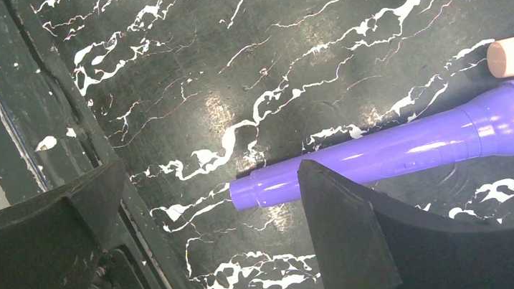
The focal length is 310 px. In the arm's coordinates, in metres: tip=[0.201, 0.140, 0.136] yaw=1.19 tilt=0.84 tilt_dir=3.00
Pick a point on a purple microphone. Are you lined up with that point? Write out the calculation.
Purple microphone: at (470, 131)
Spot straight below the gripper: (248, 139)
Gap right in the picture ≈ 0.149 m
Gap up in the picture ≈ 0.011 m
Picture right, in the arm's axes = (cos(yaw), sin(yaw)) = (cos(1.19), sin(1.19)) = (0.372, 0.928)
Picture up, in the arm's axes = (-sin(yaw), cos(yaw)) = (-0.928, 0.372)
Move = gap right × picture right + gap up × picture up = 0.149 × (0.372, 0.928) + 0.011 × (-0.928, 0.372) = (0.045, 0.142) m
New position = tip + move = (0.201, 0.140) + (0.045, 0.142) = (0.246, 0.282) m
Length of the move = √(0.045² + 0.142²) = 0.149 m
Lined up (within 0.02 m)? 0.149 ≥ 0.02, so no
